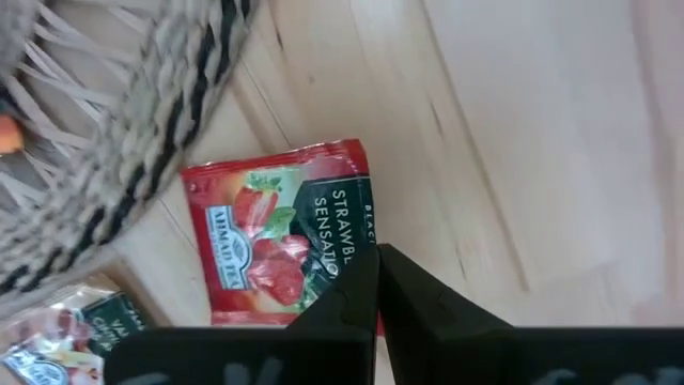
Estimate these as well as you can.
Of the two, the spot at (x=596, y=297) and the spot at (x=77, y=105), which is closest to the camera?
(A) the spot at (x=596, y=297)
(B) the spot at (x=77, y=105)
(B) the spot at (x=77, y=105)
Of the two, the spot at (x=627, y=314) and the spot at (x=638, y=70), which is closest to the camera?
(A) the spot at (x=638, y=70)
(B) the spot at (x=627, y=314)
(A) the spot at (x=638, y=70)
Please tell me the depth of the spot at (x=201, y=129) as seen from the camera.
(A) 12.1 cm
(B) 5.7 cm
(A) 12.1 cm
